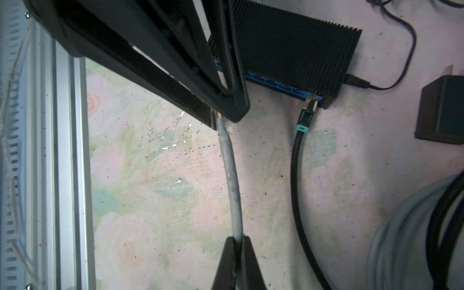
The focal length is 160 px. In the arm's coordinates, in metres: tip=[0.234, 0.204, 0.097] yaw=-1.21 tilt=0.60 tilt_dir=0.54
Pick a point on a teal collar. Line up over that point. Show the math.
Teal collar: at (302, 129)
Spot straight below the gripper: (243, 211)
Gap right in the image ≈ 0.061 m
Gap up in the image ≈ 0.079 m
Image right, in the arm's axes = (cos(yaw), sin(yaw)) = (cos(-1.21), sin(-1.21)) = (0.353, -0.936)
Image up, in the arm's axes = (-sin(yaw), cos(yaw)) = (0.936, 0.353)
Move = gap right × image right + gap up × image up = 0.061 × (0.353, -0.936) + 0.079 × (0.936, 0.353) = (0.095, -0.029) m
Goal = tip + move = (0.234, 0.204) + (0.095, -0.029) = (0.329, 0.175) m
Length of the move = √(0.095² + (-0.029)²) = 0.099 m
Lined up already (within 0.02 m)? 0.099 ≥ 0.02, so no
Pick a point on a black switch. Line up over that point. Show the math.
Black switch: at (289, 47)
Spot straight below the gripper: (243, 211)
Gap right in the image ≈ 0.049 m
Gap up in the image ≈ 0.153 m
Image right, in the arm's axes = (cos(yaw), sin(yaw)) = (cos(-1.21), sin(-1.21)) = (0.353, -0.936)
Image up, in the arm's axes = (-sin(yaw), cos(yaw)) = (0.936, 0.353)
Move = gap right × image right + gap up × image up = 0.049 × (0.353, -0.936) + 0.153 × (0.936, 0.353) = (0.161, 0.008) m
Goal = tip + move = (0.234, 0.204) + (0.161, 0.008) = (0.395, 0.212) m
Length of the move = √(0.161² + 0.008²) = 0.161 m
Lined up already (within 0.02 m)? 0.161 ≥ 0.02, so no
